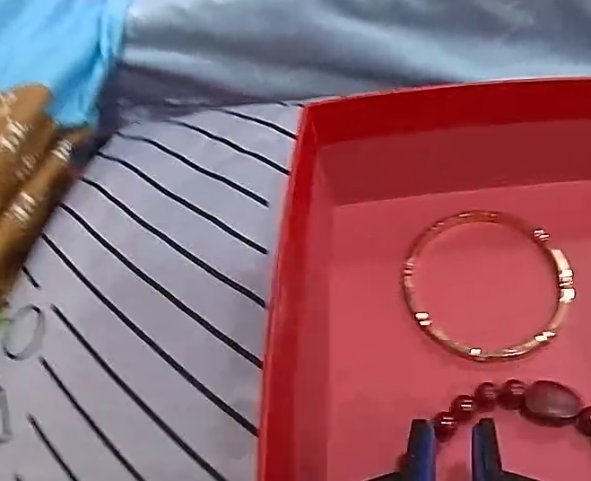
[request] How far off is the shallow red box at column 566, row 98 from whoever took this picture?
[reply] 16.8 cm
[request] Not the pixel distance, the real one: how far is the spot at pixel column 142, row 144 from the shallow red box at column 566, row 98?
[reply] 21.2 cm
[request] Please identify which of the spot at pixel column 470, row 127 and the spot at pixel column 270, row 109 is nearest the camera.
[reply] the spot at pixel column 470, row 127
